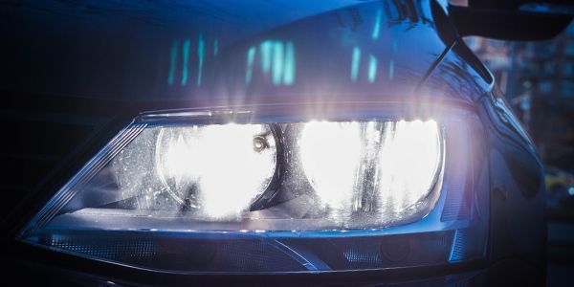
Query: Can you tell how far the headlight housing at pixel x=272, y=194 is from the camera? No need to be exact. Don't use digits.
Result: One thousand fifty-five millimetres
